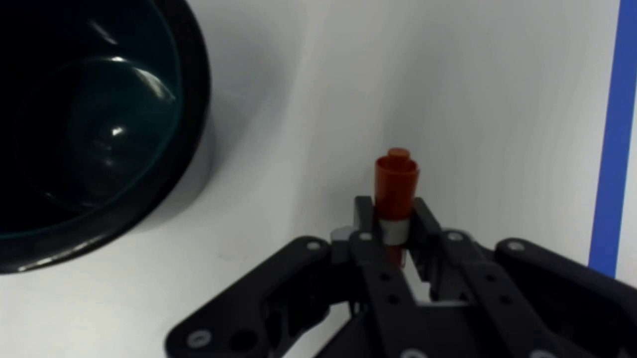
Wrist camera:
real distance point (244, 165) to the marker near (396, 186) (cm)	9.4
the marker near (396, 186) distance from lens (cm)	14.9
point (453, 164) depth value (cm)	23.5
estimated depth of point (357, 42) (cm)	22.7
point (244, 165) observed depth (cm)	20.6
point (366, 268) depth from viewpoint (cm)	10.1
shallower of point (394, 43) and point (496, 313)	point (496, 313)
